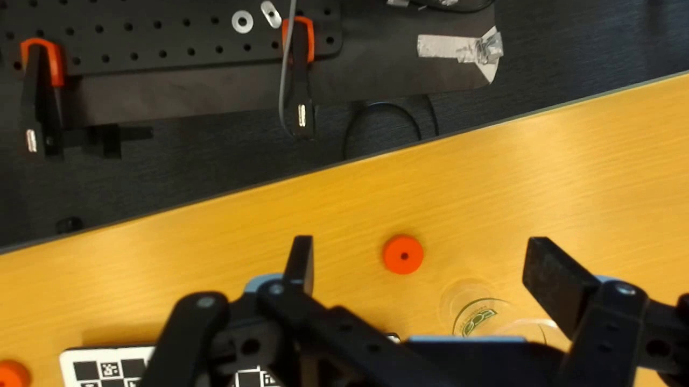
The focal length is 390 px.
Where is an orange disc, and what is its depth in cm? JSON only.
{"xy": [402, 250], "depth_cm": 36.0}
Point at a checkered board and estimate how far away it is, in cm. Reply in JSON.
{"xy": [97, 367], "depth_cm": 34.9}
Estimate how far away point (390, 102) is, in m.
1.385
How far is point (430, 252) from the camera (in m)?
0.370
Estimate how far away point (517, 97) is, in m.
1.405
